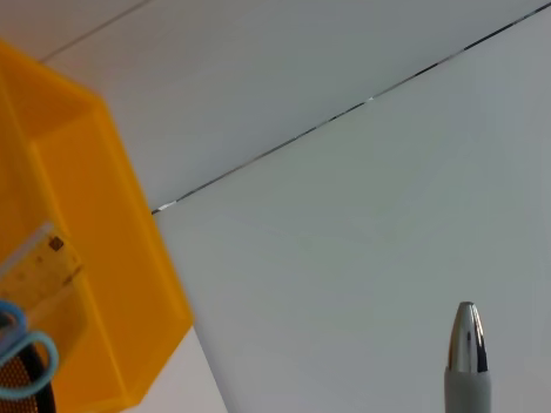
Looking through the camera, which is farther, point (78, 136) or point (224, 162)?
point (224, 162)

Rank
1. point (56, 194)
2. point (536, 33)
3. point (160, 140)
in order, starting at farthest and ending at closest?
point (536, 33) > point (160, 140) > point (56, 194)

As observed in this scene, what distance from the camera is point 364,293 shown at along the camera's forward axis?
0.795 metres

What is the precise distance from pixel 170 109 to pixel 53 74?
0.152 m

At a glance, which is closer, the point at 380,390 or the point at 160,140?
the point at 160,140

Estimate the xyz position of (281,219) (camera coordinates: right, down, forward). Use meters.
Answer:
(0.007, 0.016, 0.829)

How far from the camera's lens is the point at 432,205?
0.785 m

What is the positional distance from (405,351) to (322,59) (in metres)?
0.332

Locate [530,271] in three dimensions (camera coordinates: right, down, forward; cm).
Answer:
(26.8, 6.8, 75.2)

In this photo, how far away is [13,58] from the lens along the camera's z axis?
43.4cm

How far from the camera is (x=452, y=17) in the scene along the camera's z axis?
68.9 cm

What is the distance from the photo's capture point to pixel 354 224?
0.806 metres

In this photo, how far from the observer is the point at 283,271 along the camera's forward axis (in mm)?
821

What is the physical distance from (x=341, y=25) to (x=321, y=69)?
3.18 inches

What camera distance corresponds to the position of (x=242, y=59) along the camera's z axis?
58.7 centimetres

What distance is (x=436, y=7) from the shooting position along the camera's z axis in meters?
0.651

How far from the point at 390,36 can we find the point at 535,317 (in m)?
0.328

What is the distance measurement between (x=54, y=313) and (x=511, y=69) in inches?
23.05

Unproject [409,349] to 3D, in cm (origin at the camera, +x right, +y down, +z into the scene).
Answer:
(14.5, 15.5, 77.7)

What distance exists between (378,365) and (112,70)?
0.444 meters

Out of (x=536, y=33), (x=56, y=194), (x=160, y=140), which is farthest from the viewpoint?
(x=536, y=33)

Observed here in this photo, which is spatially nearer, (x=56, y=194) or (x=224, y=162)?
(x=56, y=194)

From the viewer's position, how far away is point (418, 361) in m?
0.773
